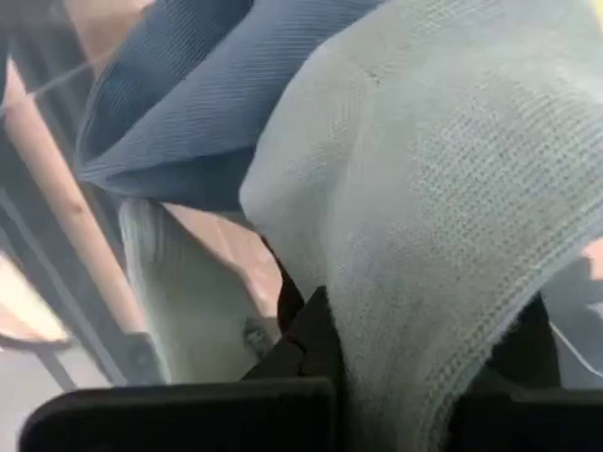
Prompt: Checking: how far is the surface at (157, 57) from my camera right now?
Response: 16.8 cm

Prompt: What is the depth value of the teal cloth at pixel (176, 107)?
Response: 15.0 cm

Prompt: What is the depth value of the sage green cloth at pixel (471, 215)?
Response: 7.0 cm

